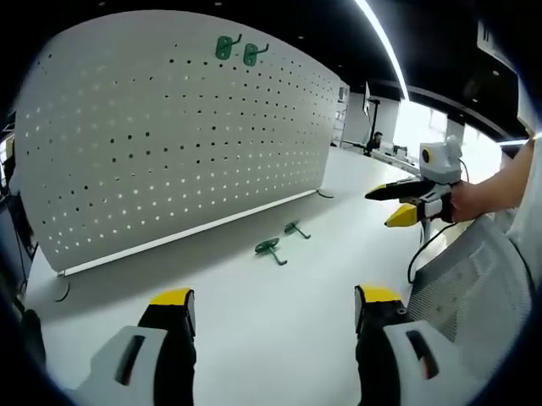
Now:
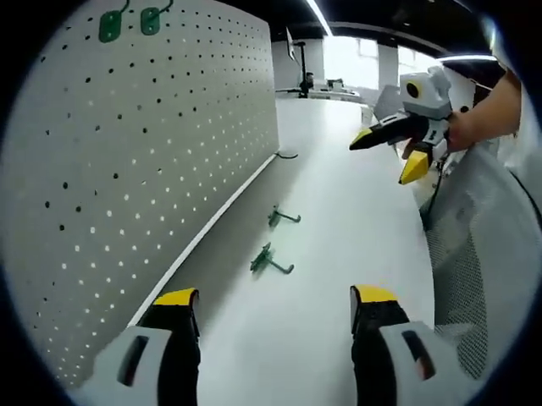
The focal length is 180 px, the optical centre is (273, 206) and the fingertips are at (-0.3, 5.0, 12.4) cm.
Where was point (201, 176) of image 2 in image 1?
[241, 179]
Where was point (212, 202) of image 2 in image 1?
[239, 203]
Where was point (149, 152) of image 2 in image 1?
[211, 144]
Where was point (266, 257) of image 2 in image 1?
[270, 248]
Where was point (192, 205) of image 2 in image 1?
[225, 195]
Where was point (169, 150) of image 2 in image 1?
[226, 149]
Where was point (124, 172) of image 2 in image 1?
[187, 148]
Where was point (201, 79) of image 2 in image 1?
[275, 109]
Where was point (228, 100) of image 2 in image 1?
[290, 132]
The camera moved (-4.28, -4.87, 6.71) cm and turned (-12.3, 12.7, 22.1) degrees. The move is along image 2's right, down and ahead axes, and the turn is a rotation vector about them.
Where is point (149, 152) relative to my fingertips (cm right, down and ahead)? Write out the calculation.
Same point in image 1: (211, 144)
Lens distortion: too large to triangulate
Depth ≈ 15.3 cm
Right of the camera ≈ -13.3 cm
Down from the camera ≈ -5.8 cm
From the fingertips = (right, down, depth) − fingertips = (-13.3, -5.8, 15.3) − (-0.3, 5.0, 12.4) = (-13.0, -10.8, 2.9) cm
Is that point where the fingertips would close? no
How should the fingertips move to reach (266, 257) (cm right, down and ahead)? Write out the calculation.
Same point in image 1: (270, 248)
Lens distortion: small
Corrected for the turn = (270, 248) rotated by (12.3, -12.7, -22.1) degrees = (240, 216)
Disparity in y = 216 − 257 = -41 px
Pixels from centre = 216 − 206 = 10 px
Depth = (focal length × move down − pixels from centre × move ahead) ÷ disparity = (180 × (-4.87) − 10 × 6.71) ÷ (-41) = (-876.6 − 67.1) ÷ (-41) = -943.7 ÷ (-41) = 23.0 cm
Right of the camera = (x − centre x) × depth ÷ focal length = (266 − 273) × 23.0 ÷ 180 = -0.9 cm
Down from the camera = (y − centre y) × depth ÷ focal length = (257 − 206) × 23.0 ÷ 180 = 6.5 cm
From the fingertips = (right, down, depth) − fingertips = (-0.9, 6.5, 23.0) − (-0.3, 5.0, 12.4) = (-0.6, 1.5, 10.6) cm
Is that point where the fingertips would close? no
